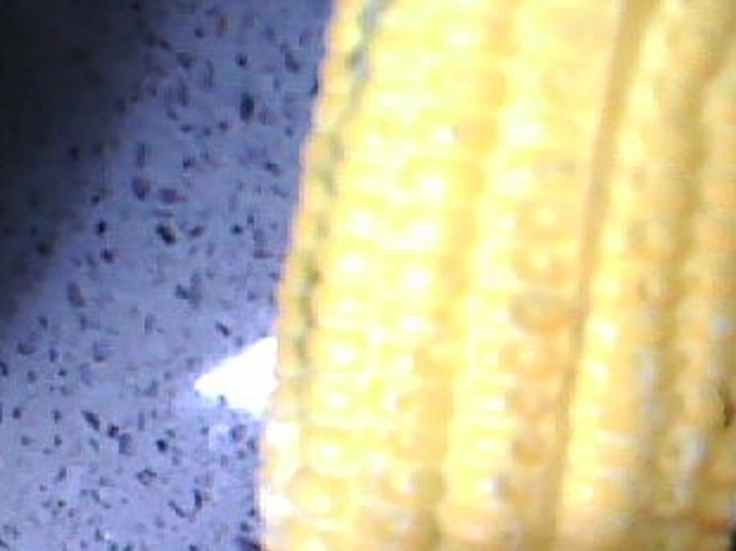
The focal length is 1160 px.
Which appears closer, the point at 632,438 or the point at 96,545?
the point at 632,438

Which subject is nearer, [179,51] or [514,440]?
[514,440]

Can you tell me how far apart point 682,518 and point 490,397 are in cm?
1.9

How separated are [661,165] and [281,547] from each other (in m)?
0.045

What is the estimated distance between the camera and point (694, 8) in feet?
0.310

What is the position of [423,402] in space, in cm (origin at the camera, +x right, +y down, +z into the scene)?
(0.5, 1.0, 9.4)

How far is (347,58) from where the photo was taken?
10.8 cm

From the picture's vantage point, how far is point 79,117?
0.537ft

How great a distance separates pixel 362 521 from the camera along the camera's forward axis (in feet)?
0.307

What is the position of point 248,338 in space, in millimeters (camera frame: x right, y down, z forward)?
(-16, 8, 156)

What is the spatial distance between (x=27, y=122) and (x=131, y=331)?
32mm

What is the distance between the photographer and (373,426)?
0.311 ft

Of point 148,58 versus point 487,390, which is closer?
point 487,390

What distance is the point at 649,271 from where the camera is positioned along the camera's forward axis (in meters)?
0.093

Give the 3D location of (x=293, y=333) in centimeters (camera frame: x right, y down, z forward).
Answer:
(-0.6, 0.5, 10.2)

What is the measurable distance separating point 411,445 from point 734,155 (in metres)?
0.037

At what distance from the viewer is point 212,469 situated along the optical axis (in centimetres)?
15.8

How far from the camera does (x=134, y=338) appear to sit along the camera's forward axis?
0.162 metres

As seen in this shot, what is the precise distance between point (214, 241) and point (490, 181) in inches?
2.74

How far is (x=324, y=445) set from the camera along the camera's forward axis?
96 mm
